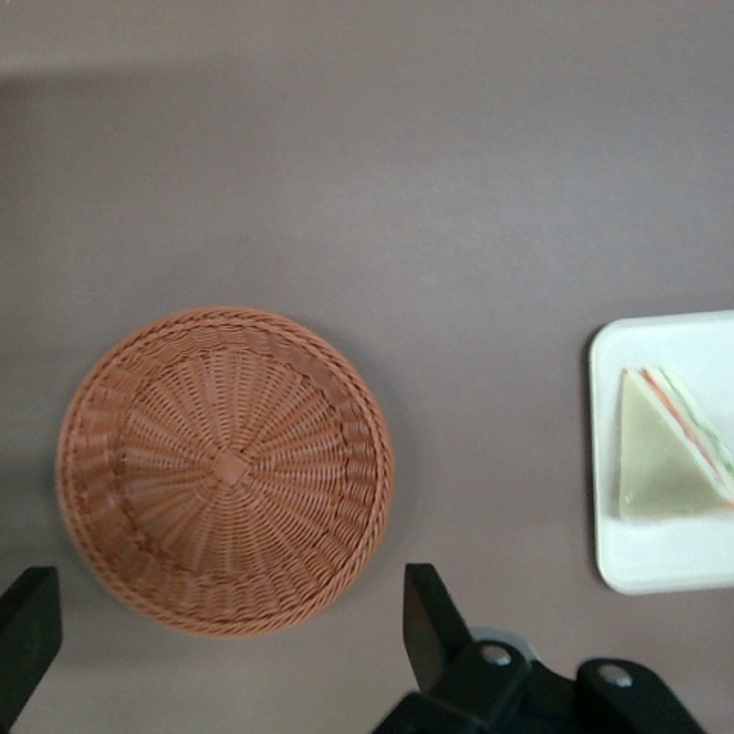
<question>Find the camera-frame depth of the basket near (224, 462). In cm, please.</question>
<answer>about 55.7cm</answer>
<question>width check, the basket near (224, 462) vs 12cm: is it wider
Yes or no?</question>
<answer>yes</answer>
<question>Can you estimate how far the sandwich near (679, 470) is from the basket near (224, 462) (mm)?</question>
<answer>about 440mm</answer>
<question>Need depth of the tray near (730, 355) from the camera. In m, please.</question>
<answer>about 0.565m</answer>
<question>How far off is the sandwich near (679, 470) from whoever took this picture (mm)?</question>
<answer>about 572mm</answer>
